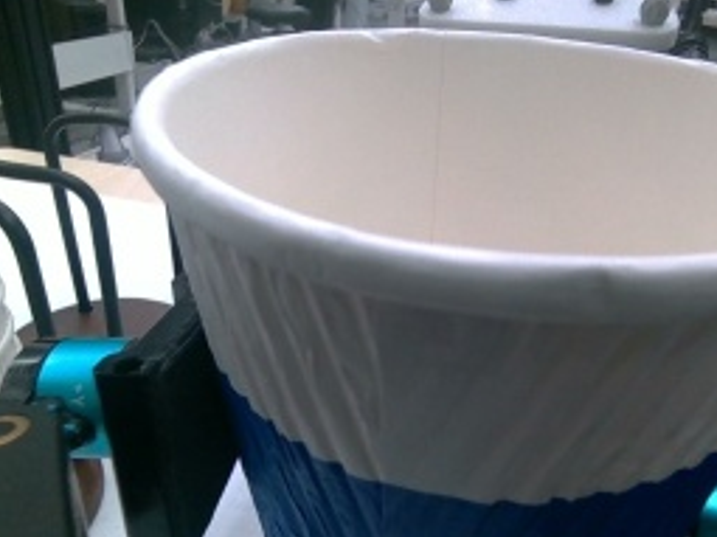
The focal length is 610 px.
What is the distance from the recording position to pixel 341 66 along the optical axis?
0.106 m

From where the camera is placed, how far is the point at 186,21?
383.1cm

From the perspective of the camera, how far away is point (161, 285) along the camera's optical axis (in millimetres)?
435

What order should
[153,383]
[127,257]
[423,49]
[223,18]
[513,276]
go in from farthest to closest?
1. [223,18]
2. [127,257]
3. [423,49]
4. [153,383]
5. [513,276]

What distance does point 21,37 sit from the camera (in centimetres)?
122.0

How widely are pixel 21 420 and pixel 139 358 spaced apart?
0.014m

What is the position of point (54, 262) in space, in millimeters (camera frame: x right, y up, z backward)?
(-214, 3, -453)

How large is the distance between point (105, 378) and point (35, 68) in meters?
1.380

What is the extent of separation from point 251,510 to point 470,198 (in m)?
0.207

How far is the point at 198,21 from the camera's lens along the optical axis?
390.5 cm

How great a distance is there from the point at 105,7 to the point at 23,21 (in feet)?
5.023

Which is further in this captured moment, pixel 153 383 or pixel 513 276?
pixel 153 383

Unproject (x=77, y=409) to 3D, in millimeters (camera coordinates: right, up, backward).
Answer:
(-35, -18, -79)

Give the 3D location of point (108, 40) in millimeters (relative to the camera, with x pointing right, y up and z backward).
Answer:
(-949, 870, -2454)

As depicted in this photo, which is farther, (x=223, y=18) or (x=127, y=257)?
(x=223, y=18)

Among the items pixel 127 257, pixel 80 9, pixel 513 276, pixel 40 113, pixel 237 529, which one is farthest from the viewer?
pixel 80 9

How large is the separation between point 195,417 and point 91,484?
0.223 m

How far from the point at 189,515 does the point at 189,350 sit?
0.022 m

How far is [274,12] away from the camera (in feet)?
10.127

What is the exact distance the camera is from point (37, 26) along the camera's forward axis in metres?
1.235

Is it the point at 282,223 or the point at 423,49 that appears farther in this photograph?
the point at 423,49

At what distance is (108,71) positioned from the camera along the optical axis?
2487mm

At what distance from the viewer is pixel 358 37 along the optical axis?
108 mm
